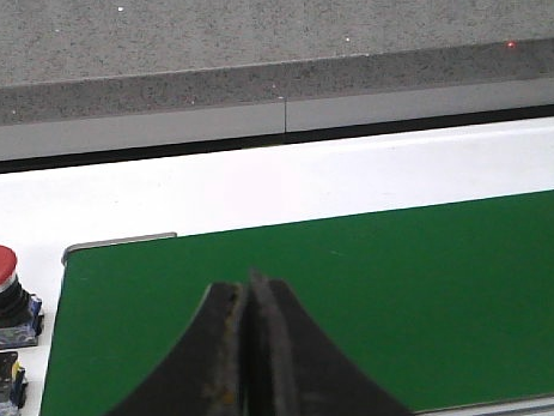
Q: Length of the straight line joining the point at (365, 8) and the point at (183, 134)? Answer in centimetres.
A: About 22.8cm apart.
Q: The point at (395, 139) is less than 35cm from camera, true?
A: no
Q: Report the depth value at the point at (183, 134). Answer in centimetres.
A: It's about 58.2cm away.
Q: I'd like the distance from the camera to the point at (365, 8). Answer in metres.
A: Around 0.606m.
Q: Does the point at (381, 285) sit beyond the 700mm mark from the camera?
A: no
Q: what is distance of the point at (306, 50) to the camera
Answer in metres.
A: About 0.545m from the camera.
